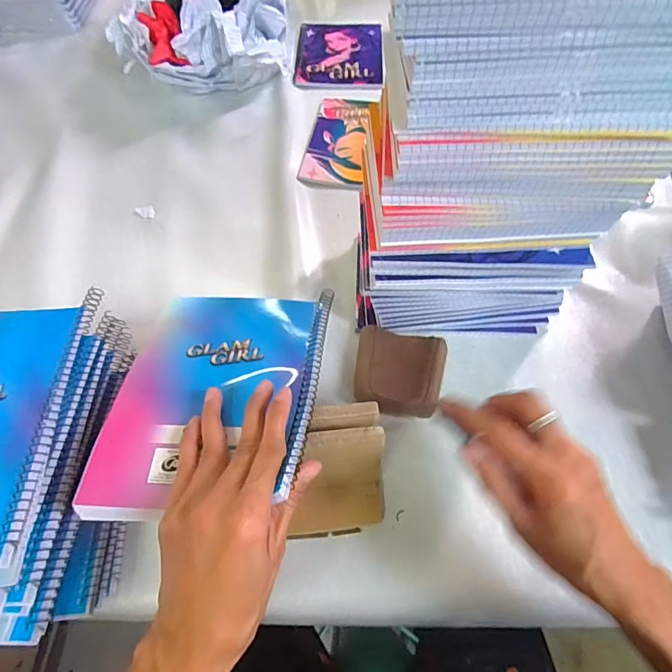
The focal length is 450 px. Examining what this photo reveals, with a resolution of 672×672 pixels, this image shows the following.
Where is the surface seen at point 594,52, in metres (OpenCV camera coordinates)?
(0.157, -0.172, 0.271)

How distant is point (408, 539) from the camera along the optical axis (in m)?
0.38

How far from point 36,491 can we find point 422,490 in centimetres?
29.5

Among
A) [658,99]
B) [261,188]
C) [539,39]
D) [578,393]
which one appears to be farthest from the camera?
[261,188]

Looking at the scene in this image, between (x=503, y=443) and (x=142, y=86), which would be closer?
(x=503, y=443)

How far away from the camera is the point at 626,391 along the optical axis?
17.73 inches

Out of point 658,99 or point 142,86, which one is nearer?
point 658,99

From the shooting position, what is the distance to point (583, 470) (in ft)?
0.87

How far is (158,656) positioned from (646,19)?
0.44m

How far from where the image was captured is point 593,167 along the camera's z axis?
0.32m

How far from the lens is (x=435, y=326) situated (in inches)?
18.99

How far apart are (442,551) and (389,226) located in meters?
0.27

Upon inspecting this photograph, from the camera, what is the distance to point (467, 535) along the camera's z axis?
0.38m

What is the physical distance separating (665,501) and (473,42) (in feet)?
1.30

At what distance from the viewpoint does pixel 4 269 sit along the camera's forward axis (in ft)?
1.85

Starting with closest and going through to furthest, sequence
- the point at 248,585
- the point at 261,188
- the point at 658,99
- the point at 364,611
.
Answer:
the point at 248,585, the point at 658,99, the point at 364,611, the point at 261,188

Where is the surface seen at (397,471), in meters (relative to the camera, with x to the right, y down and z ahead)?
(0.056, 0.122, 0.402)

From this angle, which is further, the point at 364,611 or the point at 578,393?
the point at 578,393

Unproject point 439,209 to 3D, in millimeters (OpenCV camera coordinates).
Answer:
(82, -100, 356)

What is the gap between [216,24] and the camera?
0.66 metres

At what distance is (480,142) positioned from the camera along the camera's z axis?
0.31 m

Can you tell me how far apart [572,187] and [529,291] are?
5.33 inches

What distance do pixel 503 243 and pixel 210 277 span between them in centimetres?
33.8
